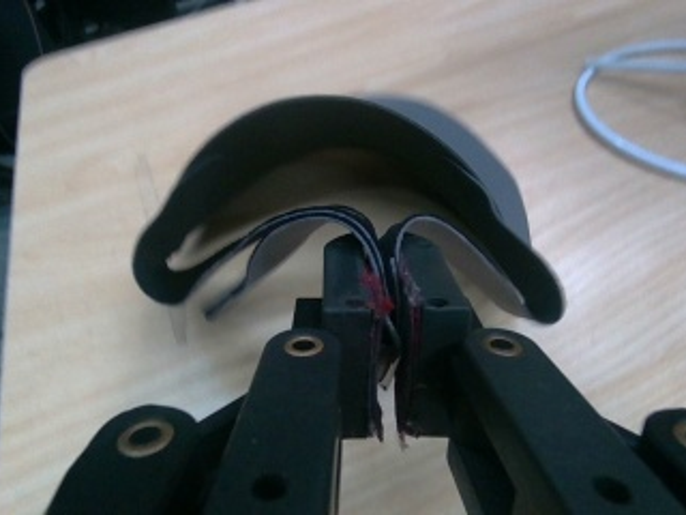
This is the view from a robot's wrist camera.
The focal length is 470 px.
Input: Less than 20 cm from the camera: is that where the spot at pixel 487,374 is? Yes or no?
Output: Yes
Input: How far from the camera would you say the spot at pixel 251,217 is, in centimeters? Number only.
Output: 26
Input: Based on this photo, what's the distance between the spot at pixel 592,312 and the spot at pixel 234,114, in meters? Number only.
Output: 0.25
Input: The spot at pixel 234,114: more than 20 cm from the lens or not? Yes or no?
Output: Yes
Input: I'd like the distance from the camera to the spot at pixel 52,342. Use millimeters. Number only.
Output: 213
